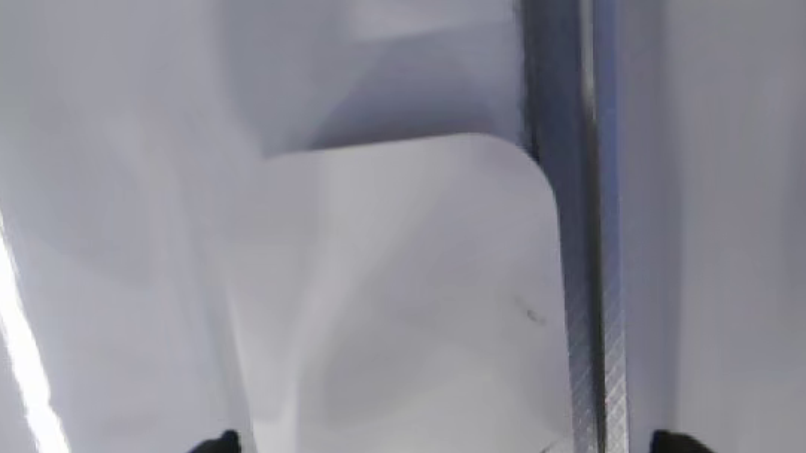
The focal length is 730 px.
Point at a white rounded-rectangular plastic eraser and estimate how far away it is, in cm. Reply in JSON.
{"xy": [422, 432], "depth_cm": 13.9}
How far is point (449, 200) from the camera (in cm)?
12.9
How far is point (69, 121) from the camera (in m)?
0.151
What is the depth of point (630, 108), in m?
0.152
